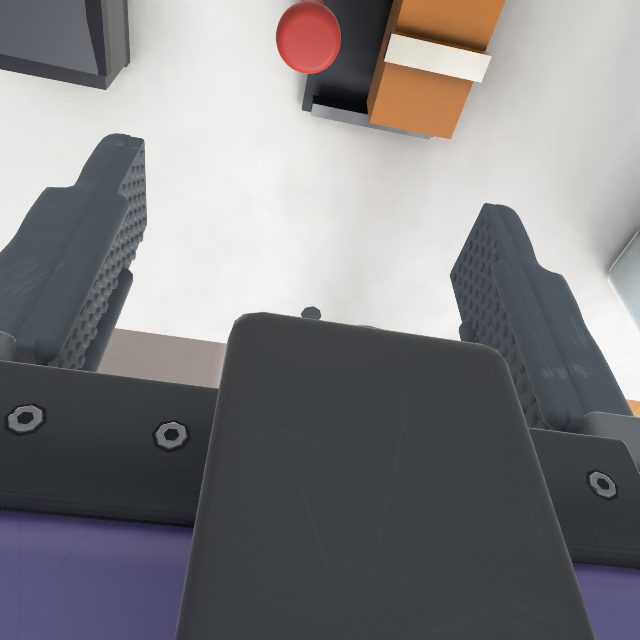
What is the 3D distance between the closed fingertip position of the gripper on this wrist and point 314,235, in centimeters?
22.3

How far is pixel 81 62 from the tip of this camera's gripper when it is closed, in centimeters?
17.1

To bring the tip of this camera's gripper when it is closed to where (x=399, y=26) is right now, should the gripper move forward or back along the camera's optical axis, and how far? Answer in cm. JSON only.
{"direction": "forward", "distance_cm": 8.6}

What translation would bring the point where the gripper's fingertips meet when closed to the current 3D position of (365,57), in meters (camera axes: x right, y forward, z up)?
(0.027, 0.132, 0.111)

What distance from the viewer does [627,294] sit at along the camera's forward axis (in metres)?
0.37

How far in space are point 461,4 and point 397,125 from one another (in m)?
0.06

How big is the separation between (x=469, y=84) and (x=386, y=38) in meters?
0.05

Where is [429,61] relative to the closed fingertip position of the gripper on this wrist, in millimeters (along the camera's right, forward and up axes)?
(53, 91, 89)

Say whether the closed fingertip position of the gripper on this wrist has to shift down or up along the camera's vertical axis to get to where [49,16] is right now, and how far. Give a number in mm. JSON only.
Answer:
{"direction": "up", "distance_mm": 104}

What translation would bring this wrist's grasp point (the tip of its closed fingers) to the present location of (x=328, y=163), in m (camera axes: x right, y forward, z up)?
(0.008, 0.182, 0.068)

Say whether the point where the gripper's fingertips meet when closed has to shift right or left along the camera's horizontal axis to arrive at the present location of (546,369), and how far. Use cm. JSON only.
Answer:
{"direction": "right", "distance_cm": 4.8}

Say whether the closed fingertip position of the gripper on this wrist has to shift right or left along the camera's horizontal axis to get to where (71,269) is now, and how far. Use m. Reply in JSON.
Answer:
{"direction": "left", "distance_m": 0.045}

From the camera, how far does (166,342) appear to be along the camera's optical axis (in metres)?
1.31

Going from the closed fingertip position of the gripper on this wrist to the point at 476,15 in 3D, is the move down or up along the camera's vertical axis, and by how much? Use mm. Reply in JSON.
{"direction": "up", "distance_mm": 105}

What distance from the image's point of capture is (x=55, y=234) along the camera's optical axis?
0.10m

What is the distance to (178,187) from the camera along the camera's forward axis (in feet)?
1.15

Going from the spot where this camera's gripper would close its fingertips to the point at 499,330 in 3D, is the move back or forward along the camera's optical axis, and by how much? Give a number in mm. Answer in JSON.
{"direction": "back", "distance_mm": 24}

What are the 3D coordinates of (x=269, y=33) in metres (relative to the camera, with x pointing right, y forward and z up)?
(-0.027, 0.284, 0.154)

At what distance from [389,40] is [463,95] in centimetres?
4.8

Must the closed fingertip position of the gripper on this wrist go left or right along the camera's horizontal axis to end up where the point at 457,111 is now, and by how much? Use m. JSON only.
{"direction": "right", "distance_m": 0.072}
